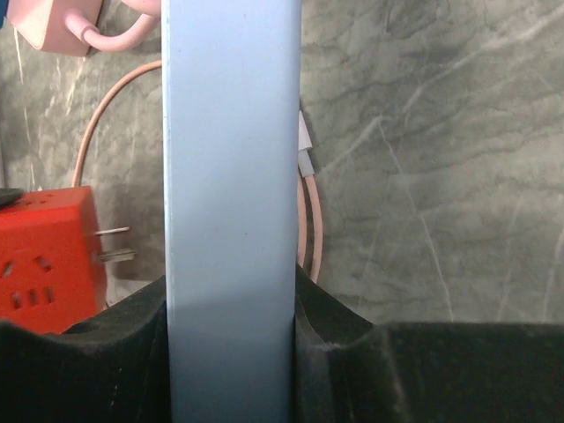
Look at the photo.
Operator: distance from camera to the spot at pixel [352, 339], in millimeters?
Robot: 68 millimeters
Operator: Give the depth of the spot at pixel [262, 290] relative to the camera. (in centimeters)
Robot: 8.1 centimeters
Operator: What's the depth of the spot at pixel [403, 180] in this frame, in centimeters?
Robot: 12.7 centimeters
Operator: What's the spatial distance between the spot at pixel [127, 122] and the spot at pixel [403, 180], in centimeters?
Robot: 14.8 centimeters
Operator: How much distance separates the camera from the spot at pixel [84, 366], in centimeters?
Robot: 4.7 centimeters
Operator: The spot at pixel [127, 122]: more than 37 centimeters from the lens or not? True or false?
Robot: False
